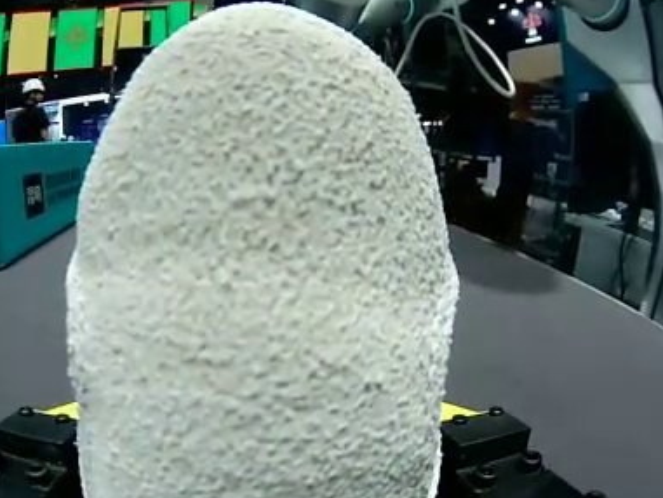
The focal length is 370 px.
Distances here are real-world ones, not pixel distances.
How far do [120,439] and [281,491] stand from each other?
24mm

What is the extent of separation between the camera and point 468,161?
2.957 metres

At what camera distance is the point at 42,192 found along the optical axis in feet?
1.266

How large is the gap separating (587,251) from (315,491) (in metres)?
1.257

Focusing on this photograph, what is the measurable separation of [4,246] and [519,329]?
19.80 inches

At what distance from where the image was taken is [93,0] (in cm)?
333.5

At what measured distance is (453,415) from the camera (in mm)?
86

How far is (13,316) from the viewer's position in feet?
0.654

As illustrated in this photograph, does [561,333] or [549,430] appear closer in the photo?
[549,430]

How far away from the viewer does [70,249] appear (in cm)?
37.2

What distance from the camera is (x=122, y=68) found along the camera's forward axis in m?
2.001

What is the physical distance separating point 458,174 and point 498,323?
302.7 centimetres

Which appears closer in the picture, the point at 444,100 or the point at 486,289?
the point at 486,289

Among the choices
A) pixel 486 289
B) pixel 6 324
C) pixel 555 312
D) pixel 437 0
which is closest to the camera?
pixel 6 324

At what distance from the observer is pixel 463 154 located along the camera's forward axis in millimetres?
2773

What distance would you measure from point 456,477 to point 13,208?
47.4 cm

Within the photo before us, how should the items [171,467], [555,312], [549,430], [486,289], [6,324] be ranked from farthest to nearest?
[486,289] > [555,312] > [6,324] > [549,430] > [171,467]

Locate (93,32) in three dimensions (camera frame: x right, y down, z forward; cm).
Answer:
(-298.8, -294.0, 347.2)

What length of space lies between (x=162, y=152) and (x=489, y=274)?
0.358m

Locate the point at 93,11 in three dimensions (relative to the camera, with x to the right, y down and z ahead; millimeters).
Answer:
(-3011, -3273, 3387)

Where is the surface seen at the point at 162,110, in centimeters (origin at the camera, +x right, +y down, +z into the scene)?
(-2.3, -2.0, 4.5)

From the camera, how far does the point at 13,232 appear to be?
1.017 ft

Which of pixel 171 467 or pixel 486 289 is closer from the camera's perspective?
pixel 171 467
